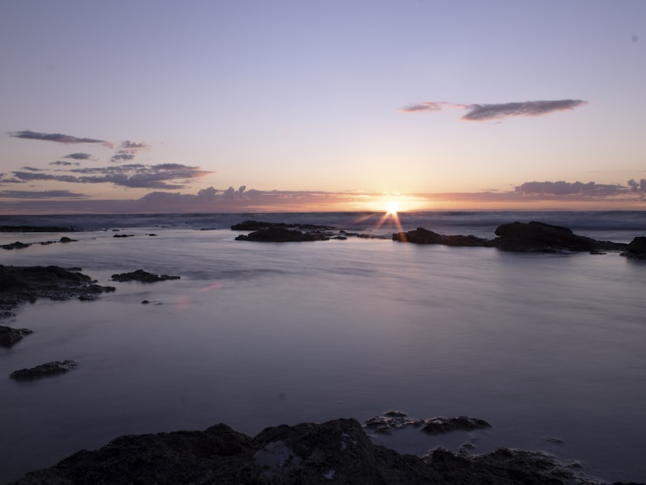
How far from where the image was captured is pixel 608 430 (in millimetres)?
4038

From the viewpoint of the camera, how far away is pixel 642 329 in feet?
26.0

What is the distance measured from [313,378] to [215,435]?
2.04m

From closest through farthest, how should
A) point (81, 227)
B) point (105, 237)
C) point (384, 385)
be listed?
point (384, 385) < point (105, 237) < point (81, 227)

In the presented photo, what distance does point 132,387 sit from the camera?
194 inches

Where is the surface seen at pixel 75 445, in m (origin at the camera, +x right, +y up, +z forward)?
(-2.02, -1.65, 3.68)

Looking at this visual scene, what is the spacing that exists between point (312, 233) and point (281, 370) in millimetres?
31959

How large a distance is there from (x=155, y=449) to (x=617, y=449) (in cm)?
356

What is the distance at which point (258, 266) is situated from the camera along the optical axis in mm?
16692

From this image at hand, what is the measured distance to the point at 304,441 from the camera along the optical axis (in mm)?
2672

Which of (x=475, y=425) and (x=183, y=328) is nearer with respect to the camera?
(x=475, y=425)

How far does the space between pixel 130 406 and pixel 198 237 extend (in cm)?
3121

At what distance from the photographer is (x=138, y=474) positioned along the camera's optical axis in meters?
2.73

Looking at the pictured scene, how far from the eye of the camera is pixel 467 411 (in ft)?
14.5

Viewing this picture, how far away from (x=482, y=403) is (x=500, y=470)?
141 centimetres

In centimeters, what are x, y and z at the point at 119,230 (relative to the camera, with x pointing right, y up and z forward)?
(-2130, 129, 4729)

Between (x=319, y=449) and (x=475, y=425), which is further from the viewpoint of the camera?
(x=475, y=425)

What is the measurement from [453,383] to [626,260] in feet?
55.8

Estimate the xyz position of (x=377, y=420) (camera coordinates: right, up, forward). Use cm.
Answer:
(49, -162, 419)

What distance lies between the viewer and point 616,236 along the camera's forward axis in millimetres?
40478

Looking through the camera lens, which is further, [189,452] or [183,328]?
[183,328]

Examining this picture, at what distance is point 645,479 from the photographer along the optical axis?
3312 mm

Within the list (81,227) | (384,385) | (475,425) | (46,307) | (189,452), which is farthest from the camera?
(81,227)
